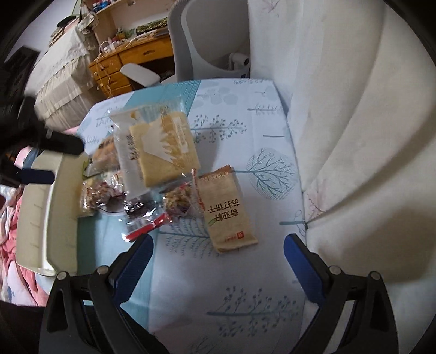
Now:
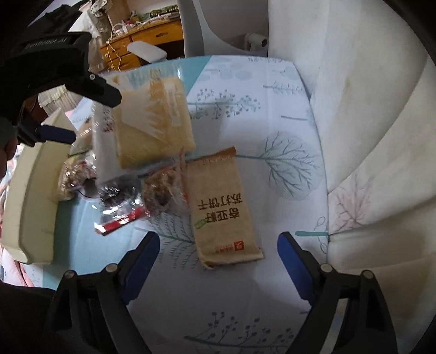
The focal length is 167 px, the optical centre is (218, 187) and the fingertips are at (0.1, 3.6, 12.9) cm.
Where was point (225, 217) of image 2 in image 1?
[228, 216]
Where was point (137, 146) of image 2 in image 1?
[158, 170]
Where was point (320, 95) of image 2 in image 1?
[293, 115]
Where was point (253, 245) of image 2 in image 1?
[250, 234]
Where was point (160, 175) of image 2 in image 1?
[180, 190]
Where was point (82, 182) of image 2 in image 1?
[107, 199]
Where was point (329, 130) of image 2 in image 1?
[300, 145]
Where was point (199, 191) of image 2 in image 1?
[207, 199]
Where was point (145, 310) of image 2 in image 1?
[173, 295]
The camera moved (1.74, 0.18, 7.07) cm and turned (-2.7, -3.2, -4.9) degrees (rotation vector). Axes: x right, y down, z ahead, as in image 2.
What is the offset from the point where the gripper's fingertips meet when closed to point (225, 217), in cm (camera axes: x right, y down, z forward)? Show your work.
In image 1: (228, 216)
Lens distortion: too large to triangulate
Depth by eye ≈ 16.3 cm
Right of the camera = (x − centre x) × depth / focal length = (225 − 218) × 16.3 / 167 = 0.7 cm
Down from the camera = (y − centre y) × depth / focal length = (217 − 187) × 16.3 / 167 = 2.9 cm
Offset = (right, down, depth) − fingertips = (0.7, 2.9, 16.3) − (0.1, 3.6, 12.9) = (0.6, -0.7, 3.4) cm
Would the fingertips close on that exact spot? no
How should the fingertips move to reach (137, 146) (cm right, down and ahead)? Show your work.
In image 1: (158, 170)
Lens distortion: too large to triangulate
Depth by eye ≈ 16.5 cm
Right of the camera ≈ -8.9 cm
Down from the camera ≈ -4.5 cm
Offset = (right, down, depth) − fingertips = (-8.9, -4.5, 16.5) − (0.1, 3.6, 12.9) = (-9.0, -8.1, 3.6) cm
Would the fingertips close on that exact spot? no
